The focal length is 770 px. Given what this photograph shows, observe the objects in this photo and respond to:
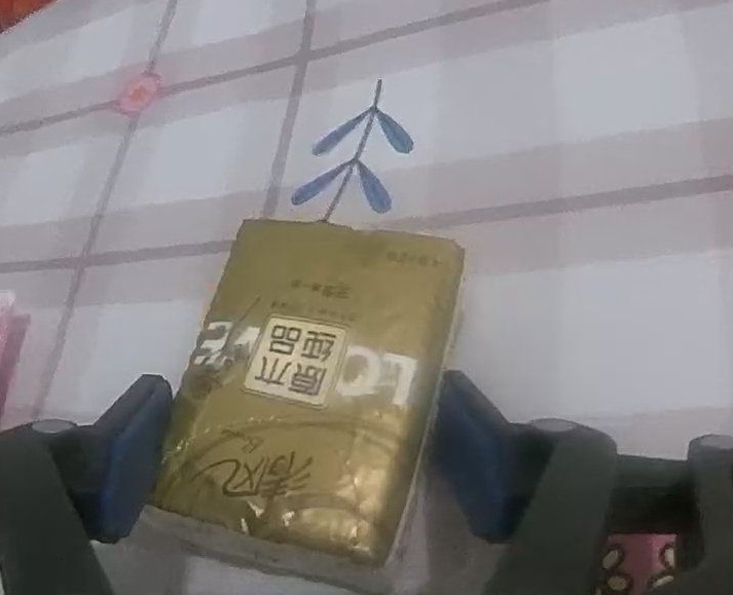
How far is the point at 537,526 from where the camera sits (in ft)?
0.246

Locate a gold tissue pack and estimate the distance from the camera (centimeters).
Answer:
(319, 385), 12.8 centimeters

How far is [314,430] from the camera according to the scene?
4.89 inches

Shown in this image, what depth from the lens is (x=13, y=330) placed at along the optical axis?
0.250 meters

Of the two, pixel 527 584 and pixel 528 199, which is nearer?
pixel 527 584

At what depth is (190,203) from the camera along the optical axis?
241mm

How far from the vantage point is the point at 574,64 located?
20.1 cm

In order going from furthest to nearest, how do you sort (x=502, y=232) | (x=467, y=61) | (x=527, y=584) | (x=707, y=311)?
(x=467, y=61) > (x=502, y=232) > (x=707, y=311) > (x=527, y=584)

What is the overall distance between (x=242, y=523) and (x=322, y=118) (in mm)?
145

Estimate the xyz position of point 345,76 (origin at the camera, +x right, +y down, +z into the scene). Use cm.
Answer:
(-0.6, -6.9, 23.4)

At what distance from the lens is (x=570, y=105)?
19.6cm

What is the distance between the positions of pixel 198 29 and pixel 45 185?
0.087m

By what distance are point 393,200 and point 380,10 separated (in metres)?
0.079

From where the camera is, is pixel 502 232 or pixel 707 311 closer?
pixel 707 311

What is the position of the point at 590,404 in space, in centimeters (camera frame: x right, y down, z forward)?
(4.7, 2.3, 15.7)

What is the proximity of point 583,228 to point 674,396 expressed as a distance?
0.047 m

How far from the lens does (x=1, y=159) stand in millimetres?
308

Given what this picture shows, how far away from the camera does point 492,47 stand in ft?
0.707
